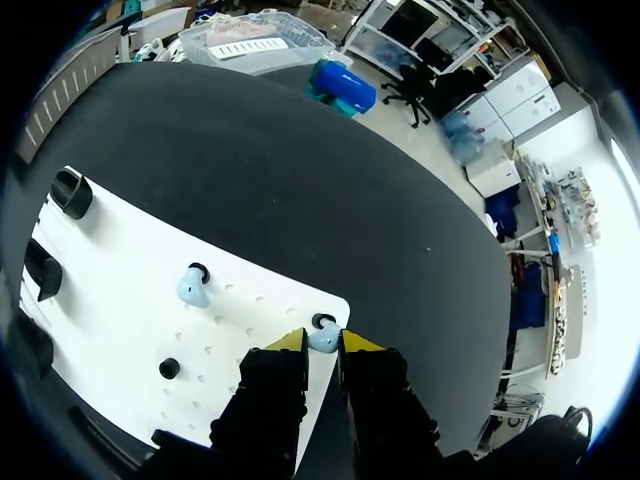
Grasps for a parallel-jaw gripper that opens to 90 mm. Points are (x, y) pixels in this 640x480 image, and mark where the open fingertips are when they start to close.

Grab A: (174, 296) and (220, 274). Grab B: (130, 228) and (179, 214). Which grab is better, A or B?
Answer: A

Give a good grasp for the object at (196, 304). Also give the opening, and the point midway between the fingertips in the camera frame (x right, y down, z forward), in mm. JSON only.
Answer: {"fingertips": [[171, 300], [228, 282]], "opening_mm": 36, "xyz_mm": [-68, 22, 99]}

